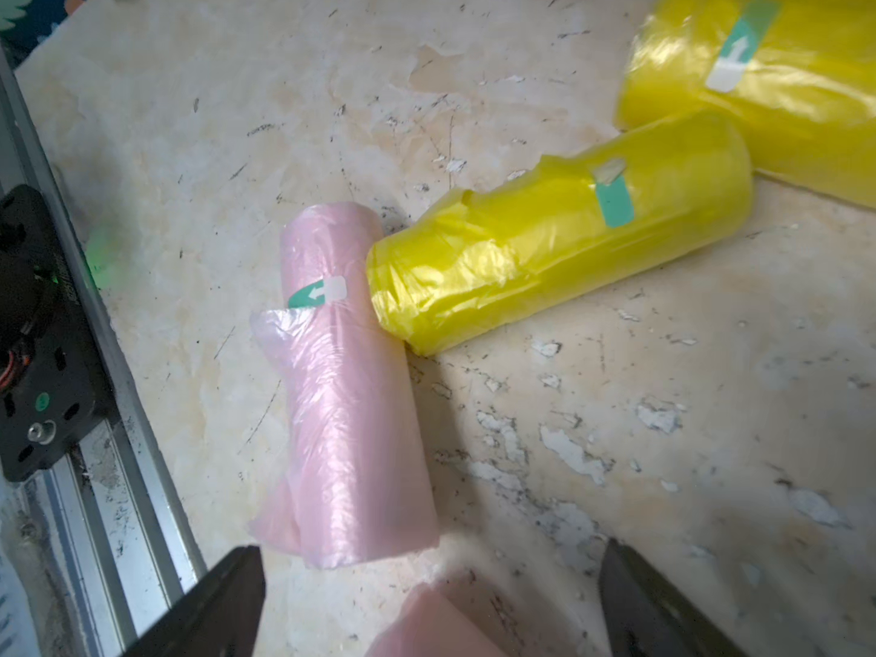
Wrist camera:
Query: Reading the image from its top edge downward, does the pink trash-bag roll at [347, 511] come after the yellow roll at [504, 251]?
A: yes
B: no
Result: A
Query: In a mirror-image copy of the picture, is the yellow roll at [504, 251] farther right than the pink trash-bag roll at [347, 511]?
A: no
B: yes
Result: A
